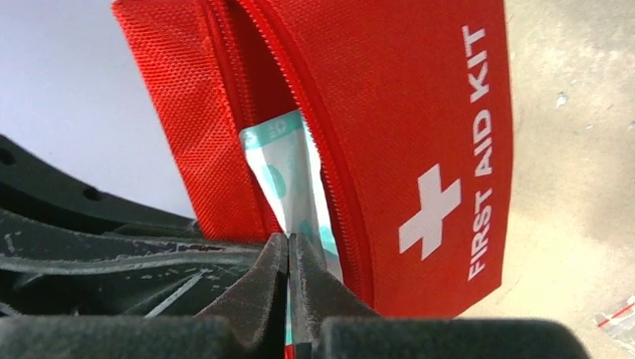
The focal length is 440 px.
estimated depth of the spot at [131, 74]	52.7 centimetres
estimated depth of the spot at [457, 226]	17.3 centimetres
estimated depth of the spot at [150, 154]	57.9 centimetres
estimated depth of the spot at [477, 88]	15.7 centimetres
